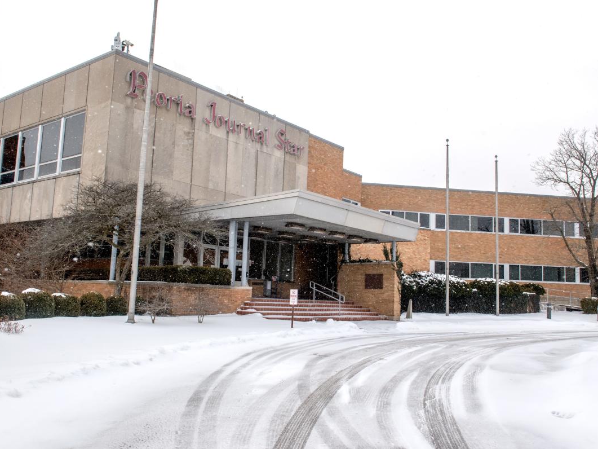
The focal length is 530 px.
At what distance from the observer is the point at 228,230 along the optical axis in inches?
890

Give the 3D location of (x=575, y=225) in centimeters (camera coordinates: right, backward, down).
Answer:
(2204, -4294, 7)

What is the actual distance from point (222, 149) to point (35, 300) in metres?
13.2

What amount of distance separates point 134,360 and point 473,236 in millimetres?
35761

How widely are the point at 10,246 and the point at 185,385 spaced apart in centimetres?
1788

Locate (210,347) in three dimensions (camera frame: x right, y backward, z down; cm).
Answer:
(-199, -1195, 276)

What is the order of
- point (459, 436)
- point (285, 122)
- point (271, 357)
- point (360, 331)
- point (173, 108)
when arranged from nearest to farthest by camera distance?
point (459, 436), point (271, 357), point (360, 331), point (173, 108), point (285, 122)

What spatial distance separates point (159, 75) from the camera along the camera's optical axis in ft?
75.8

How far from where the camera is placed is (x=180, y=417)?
19.7ft

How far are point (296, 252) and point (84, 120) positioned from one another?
12.5m

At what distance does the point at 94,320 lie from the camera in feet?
47.8

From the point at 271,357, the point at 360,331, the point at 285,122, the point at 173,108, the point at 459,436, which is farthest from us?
the point at 285,122

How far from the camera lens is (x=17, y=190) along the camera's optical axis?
78.0ft

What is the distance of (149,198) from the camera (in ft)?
57.9

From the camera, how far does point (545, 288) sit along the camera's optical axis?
41.4m

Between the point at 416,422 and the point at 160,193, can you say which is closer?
the point at 416,422

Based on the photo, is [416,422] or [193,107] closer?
[416,422]

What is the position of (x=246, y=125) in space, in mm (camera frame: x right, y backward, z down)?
(-2617, -26485, -4931)

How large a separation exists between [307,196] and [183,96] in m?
8.91

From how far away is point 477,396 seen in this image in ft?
25.1

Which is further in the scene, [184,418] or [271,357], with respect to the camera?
[271,357]

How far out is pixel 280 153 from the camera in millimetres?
28408

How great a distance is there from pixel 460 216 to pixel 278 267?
19357 millimetres
